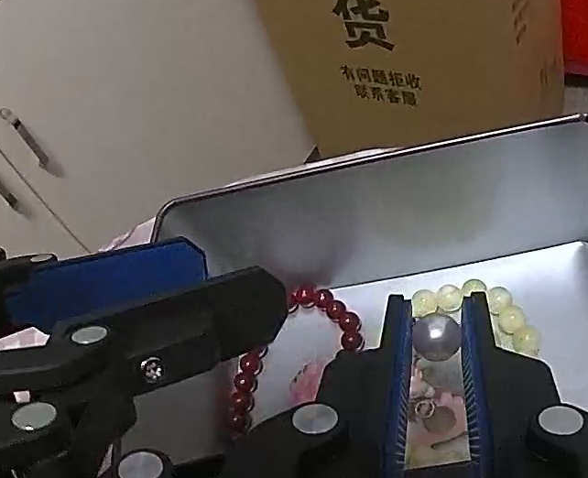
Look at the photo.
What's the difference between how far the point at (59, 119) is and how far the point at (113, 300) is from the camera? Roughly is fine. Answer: 58 cm
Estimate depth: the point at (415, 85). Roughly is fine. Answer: 88 cm
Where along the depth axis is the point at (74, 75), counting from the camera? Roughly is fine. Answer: 73 cm
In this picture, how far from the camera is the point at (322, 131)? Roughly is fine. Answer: 113 cm
